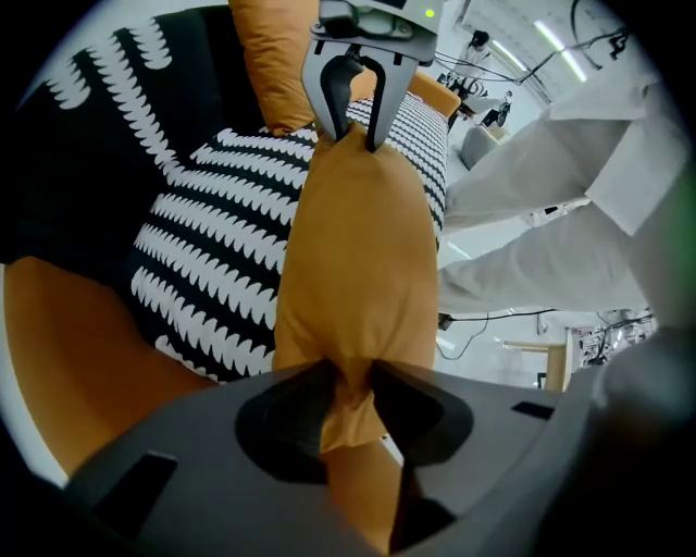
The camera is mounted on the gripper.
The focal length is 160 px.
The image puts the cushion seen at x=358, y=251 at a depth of 11 cm.
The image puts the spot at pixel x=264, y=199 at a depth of 22 cm.
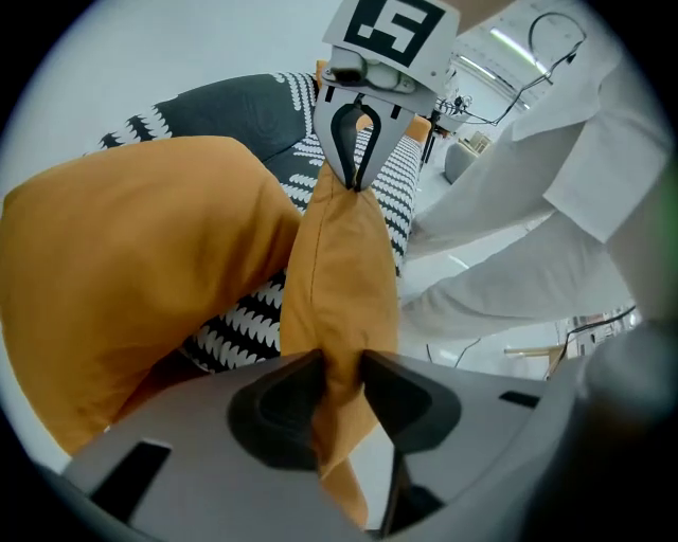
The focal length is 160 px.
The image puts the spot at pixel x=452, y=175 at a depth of 139 cm.
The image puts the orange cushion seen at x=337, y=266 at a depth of 13 cm.
